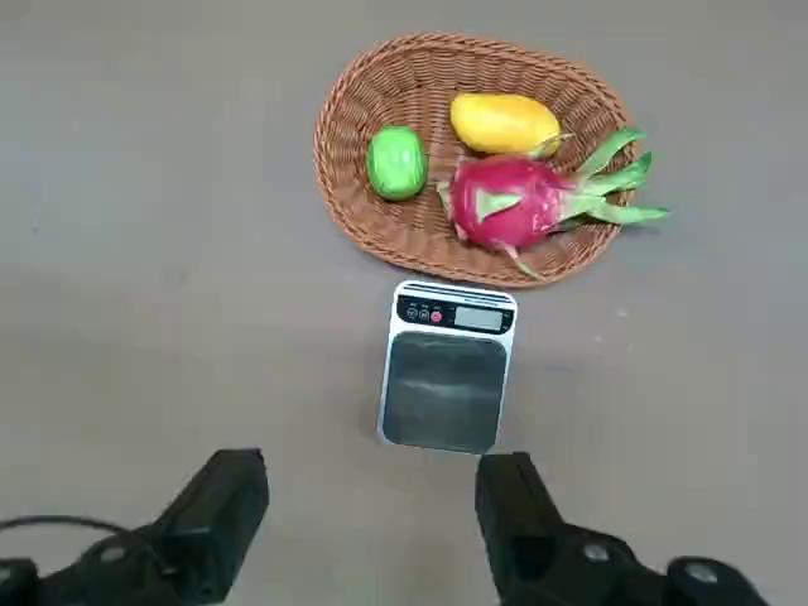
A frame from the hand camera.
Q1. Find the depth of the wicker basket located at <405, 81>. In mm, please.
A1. 544

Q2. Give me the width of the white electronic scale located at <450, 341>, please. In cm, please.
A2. 14.3

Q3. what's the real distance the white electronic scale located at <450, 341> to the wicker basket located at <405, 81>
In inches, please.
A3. 11.8

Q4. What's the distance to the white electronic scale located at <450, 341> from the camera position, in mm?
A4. 585

